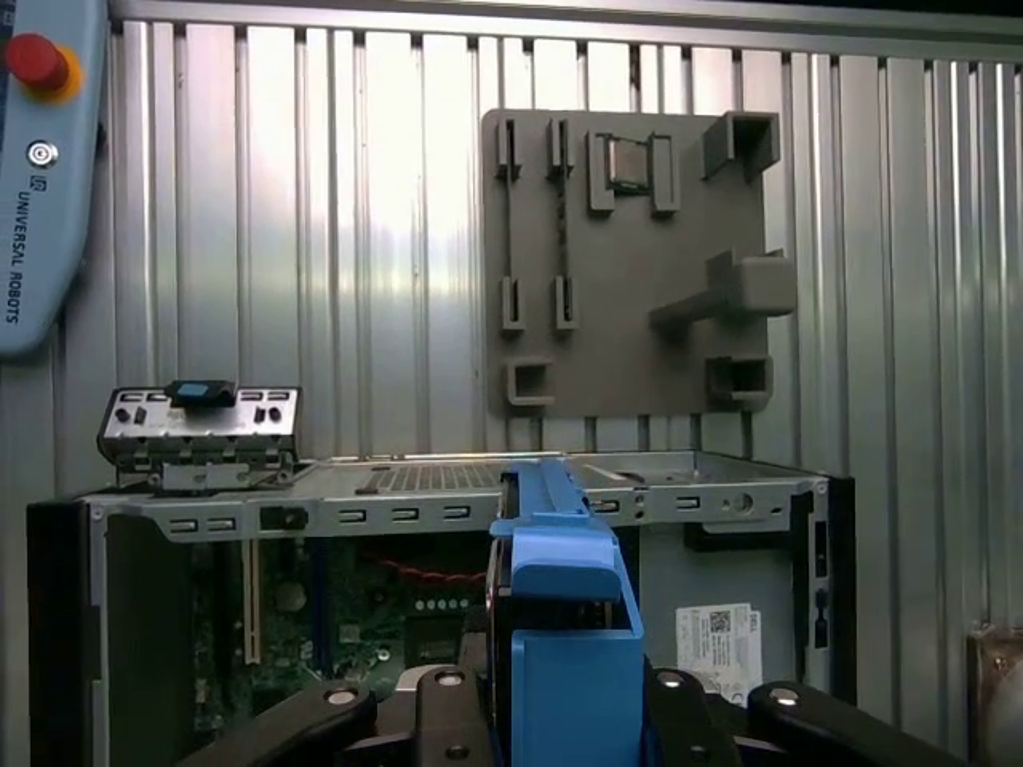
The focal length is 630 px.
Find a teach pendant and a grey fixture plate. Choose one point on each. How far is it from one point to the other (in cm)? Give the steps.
Teach pendant: at (39, 162), depth ≈ 38.1 cm
Grey fixture plate: at (640, 270), depth ≈ 45.2 cm
Gap across the image ≈ 38.4 cm
Depth gap = 45.2 - 38.1 = 7.1 cm
Straight-line distance = √(gap across the image² + depth gap²) = √(38.4² + 7.1²) = 39.1 cm
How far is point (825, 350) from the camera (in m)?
0.480
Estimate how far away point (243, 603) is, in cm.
40.3
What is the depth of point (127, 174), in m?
0.420
